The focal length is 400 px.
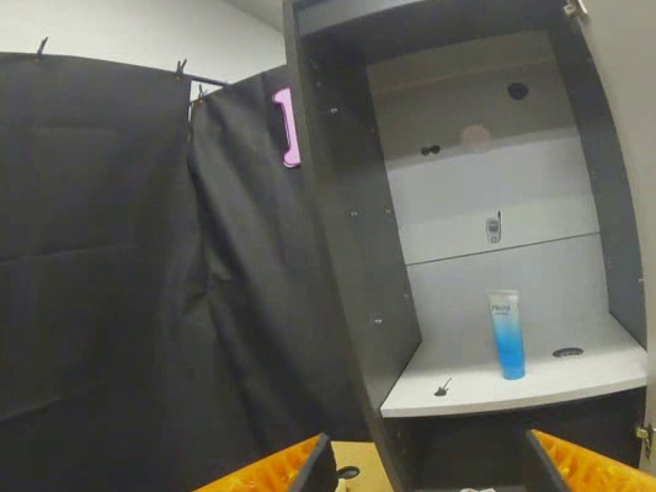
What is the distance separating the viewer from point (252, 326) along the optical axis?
3.421ft

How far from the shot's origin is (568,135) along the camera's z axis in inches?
22.80

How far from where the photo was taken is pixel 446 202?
0.68 metres

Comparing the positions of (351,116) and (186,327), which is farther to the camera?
(186,327)

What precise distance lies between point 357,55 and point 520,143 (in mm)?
339

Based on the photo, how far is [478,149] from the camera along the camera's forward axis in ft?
2.13

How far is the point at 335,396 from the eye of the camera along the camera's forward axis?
974 mm

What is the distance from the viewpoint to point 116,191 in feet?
3.00

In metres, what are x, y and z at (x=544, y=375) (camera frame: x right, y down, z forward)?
(0.261, 0.187, 0.423)

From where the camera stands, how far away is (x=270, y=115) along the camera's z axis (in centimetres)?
113.0

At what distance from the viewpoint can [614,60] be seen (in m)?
0.27

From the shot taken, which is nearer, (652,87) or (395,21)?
(652,87)

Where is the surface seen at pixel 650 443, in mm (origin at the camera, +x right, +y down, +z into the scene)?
(348, 261, 293)

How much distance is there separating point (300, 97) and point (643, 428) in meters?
0.61

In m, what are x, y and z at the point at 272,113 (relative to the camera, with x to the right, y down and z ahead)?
(-0.181, -0.440, 1.128)

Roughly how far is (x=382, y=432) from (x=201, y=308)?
0.72 meters

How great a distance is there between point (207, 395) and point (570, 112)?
1.08 meters

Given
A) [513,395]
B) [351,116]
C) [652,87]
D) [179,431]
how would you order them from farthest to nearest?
[179,431], [351,116], [513,395], [652,87]

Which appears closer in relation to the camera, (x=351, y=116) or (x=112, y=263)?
(x=351, y=116)

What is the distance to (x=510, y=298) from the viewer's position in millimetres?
440

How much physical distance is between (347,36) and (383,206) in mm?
320

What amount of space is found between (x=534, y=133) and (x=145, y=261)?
3.019ft

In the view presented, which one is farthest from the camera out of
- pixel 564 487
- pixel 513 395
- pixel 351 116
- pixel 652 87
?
pixel 351 116
